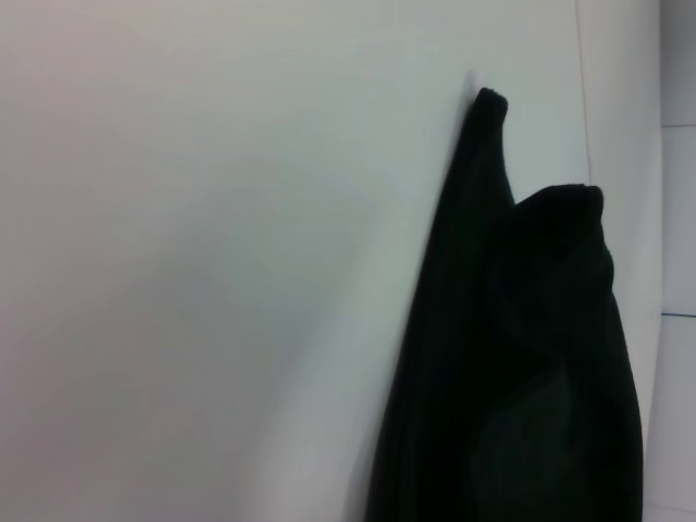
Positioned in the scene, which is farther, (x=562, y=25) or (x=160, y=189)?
(x=562, y=25)

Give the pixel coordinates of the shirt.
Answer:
[511, 360]

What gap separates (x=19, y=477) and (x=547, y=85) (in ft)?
1.08

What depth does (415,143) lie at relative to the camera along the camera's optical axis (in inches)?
7.97

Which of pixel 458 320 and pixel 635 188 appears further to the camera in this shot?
pixel 635 188

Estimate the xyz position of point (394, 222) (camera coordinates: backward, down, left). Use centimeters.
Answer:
(-19.1, -1.2, -1.5)

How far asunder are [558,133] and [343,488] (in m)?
0.28

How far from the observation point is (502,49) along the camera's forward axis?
0.28m

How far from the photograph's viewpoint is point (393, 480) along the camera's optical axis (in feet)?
0.63

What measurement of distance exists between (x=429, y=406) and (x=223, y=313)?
10.5 cm

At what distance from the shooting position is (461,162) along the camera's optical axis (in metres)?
0.23

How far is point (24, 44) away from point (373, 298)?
113mm

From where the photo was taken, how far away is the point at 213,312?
124 mm

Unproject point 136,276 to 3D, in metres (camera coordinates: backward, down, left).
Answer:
(-0.108, 0.002, 0.033)

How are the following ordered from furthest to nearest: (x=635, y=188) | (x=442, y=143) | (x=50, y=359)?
(x=635, y=188)
(x=442, y=143)
(x=50, y=359)

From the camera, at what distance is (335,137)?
0.523 feet

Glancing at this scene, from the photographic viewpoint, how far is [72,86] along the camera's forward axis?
0.10 m

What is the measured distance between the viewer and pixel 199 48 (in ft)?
0.39
